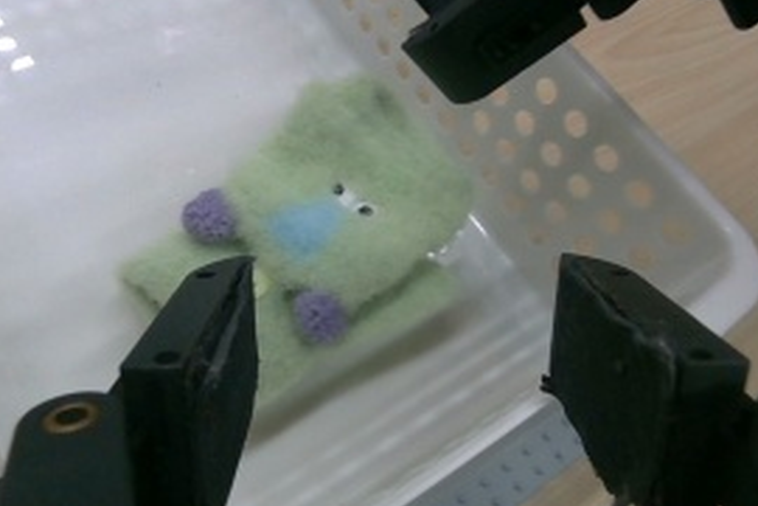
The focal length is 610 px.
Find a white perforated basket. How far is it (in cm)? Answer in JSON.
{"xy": [35, 71], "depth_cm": 24.9}
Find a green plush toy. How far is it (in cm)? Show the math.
Pixel: (343, 200)
Edges: (240, 169), (397, 330)
Apparent size = sqrt((397 - 240)^2 + (330 - 169)^2) = 225 px
Actual size ≈ 7.0 cm
Distance = focal length * actual size / apparent size = 610 * 7.0 / 225 = 19.0 cm
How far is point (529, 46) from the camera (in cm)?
16.9
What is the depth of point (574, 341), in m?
0.092
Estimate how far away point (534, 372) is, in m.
0.227
